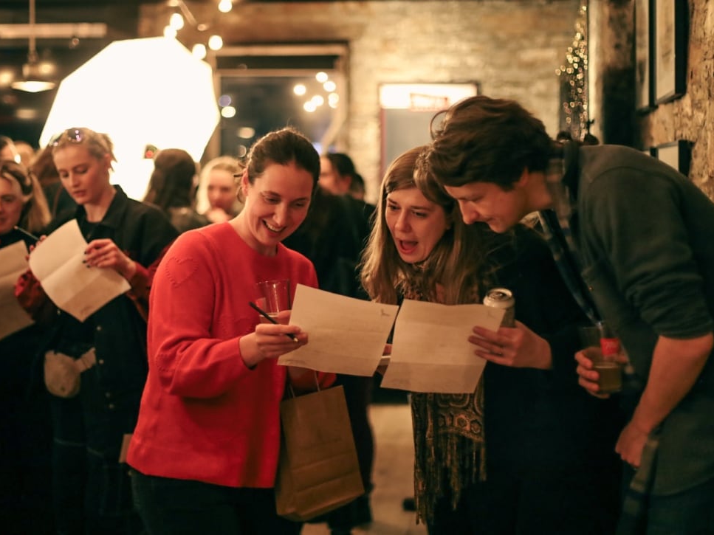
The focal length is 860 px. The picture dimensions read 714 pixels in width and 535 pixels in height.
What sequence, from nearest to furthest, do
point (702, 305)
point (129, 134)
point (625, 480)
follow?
point (702, 305), point (625, 480), point (129, 134)

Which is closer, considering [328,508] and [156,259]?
[328,508]

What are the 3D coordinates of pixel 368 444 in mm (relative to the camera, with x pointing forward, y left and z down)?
(4067, -55, 833)

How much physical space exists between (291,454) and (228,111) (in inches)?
292

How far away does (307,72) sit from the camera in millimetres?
8722

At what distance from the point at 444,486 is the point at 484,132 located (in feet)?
3.03

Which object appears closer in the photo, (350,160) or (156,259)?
(156,259)

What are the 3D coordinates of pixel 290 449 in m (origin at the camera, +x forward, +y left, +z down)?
(2.08, 0.16, 0.44)

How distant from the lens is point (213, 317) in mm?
2056

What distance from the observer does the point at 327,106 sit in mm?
8761

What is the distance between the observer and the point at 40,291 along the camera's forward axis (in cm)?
338

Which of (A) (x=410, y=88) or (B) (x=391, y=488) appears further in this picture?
(A) (x=410, y=88)

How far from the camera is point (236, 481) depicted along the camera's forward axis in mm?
2009

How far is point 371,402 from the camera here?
717 centimetres

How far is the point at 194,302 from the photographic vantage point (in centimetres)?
201

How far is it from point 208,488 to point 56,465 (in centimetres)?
151

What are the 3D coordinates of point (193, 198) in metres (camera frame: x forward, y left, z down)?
(4.31, 0.82, -0.35)

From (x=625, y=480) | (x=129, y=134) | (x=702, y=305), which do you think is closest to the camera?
(x=702, y=305)

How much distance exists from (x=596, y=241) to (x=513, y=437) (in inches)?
23.6

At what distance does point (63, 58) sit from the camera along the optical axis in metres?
8.67

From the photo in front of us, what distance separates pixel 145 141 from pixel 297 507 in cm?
271

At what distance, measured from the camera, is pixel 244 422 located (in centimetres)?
204

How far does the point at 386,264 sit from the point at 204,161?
6872mm
